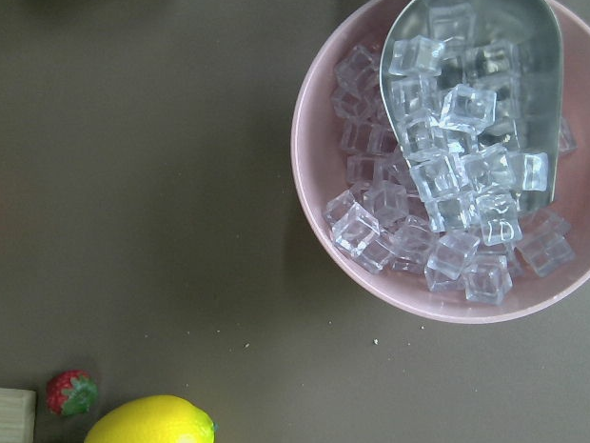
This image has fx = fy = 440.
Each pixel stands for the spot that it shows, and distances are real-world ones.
The straight-line distance between the spot at pixel (248, 328) and the spot at pixel (578, 33) is 29.2 centimetres.
As the crow flies, the spot at pixel (163, 284) to the spot at pixel (19, 315) is 11.4 centimetres.
The straight-line distance between the spot at pixel (254, 229) and the spot at pixel (251, 158) is 5.6 centimetres.
For the spot at pixel (163, 284) versus the spot at pixel (578, 33), the deeper object is the spot at pixel (163, 284).
The picture puts the spot at pixel (248, 328) at a depth of 34.1 centimetres.
In camera coordinates, the spot at pixel (315, 305) has a depth of 34.1 centimetres.
From the viewpoint of this photo, the spot at pixel (254, 229) is 34.5 centimetres away.
